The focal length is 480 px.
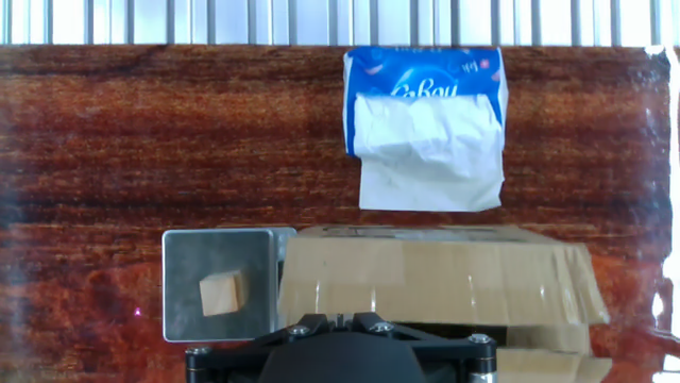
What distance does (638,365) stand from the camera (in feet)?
1.572

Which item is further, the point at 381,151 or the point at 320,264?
the point at 381,151

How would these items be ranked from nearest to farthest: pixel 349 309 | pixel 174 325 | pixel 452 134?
1. pixel 349 309
2. pixel 452 134
3. pixel 174 325

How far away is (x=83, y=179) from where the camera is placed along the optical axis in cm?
47.6

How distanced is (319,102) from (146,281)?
0.246 m

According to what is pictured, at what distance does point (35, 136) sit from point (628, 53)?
23.48 inches

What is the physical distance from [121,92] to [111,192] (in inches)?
3.92

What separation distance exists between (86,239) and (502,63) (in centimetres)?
43.1

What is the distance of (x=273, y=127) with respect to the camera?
0.479 metres

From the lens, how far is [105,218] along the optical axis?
476 mm

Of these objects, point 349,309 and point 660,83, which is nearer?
point 349,309

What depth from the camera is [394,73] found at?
436 mm

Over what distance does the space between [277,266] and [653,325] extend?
1.243 feet

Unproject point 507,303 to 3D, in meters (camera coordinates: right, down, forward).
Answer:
(0.106, 0.069, 0.314)

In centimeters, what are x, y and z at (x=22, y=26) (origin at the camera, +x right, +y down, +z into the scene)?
(-32.1, -17.2, 47.8)

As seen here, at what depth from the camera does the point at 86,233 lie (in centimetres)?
47.5

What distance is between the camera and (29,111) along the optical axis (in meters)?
0.476

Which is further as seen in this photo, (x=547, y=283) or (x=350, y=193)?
(x=350, y=193)

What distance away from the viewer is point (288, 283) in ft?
1.033

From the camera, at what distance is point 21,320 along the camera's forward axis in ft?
1.553

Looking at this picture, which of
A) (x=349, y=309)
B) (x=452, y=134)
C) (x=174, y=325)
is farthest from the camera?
(x=174, y=325)

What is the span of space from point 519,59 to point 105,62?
0.411 m

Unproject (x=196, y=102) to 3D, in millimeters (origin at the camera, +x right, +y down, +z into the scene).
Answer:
(-147, -95, 478)
